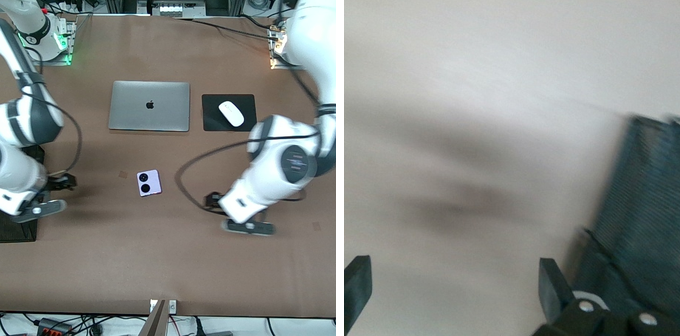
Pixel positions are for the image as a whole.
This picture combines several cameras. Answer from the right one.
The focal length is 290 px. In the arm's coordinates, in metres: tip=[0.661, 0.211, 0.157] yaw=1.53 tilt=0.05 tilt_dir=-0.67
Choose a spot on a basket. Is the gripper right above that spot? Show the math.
Basket: at (659, 218)
Going straight down, the gripper lands at: (469, 191)
Offset right in the image: about 0.147 m
Offset up in the image: about 0.006 m, after correcting for the viewing angle (in raw pixels, the point is below the landing spot)
Image right, in the arm's axes = (cos(yaw), sin(yaw)) = (cos(1.53), sin(1.53)) = (0.041, 0.999)
Image up, in the arm's axes = (-sin(yaw), cos(yaw)) = (-0.999, 0.041)
Move = offset right * image right + offset up * image up = 0.147 * (0.041, 0.999) + 0.006 * (-0.999, 0.041) = (0.000, 0.147) m
Goal = tip + move = (0.661, 0.211) + (0.000, 0.147) = (0.661, 0.358) m
Length of the move = sqrt(0.000^2 + 0.147^2) = 0.147 m
Lined up (within 0.02 m)? 0.147 >= 0.02, so no
